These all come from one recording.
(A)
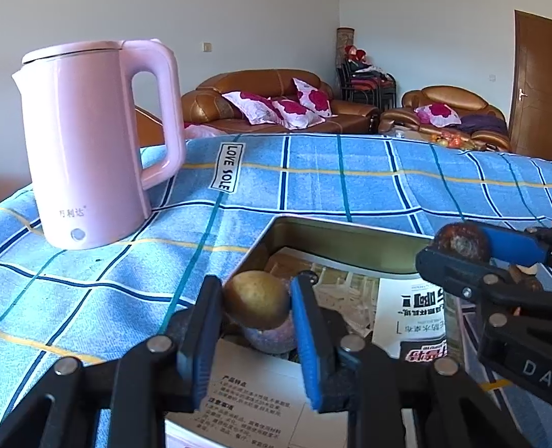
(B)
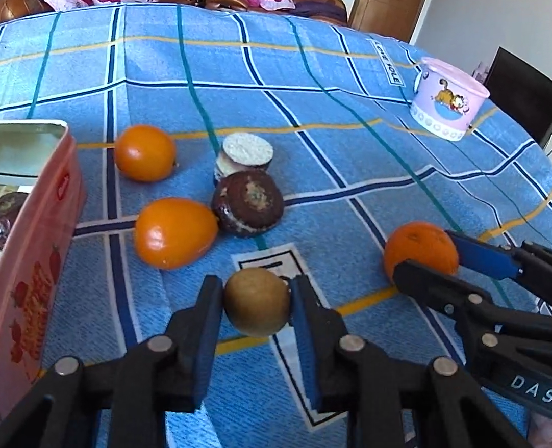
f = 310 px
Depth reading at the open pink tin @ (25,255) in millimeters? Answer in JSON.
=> {"value_mm": 91}
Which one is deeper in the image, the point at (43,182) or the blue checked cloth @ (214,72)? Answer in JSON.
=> {"value": "blue checked cloth @ (214,72)"}
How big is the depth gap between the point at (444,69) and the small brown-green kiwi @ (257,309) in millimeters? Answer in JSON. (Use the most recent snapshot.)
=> {"value_mm": 215}
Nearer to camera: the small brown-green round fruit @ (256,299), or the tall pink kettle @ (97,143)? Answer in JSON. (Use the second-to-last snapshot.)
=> {"value": "small brown-green round fruit"}
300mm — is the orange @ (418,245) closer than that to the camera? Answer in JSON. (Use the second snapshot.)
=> {"value": true}
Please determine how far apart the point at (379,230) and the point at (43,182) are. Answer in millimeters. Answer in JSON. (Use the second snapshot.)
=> {"value_mm": 195}
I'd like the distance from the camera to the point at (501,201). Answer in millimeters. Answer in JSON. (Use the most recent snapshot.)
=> {"value_mm": 279}
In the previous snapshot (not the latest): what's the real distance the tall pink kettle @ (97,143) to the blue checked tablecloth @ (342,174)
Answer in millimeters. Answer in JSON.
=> {"value_mm": 305}
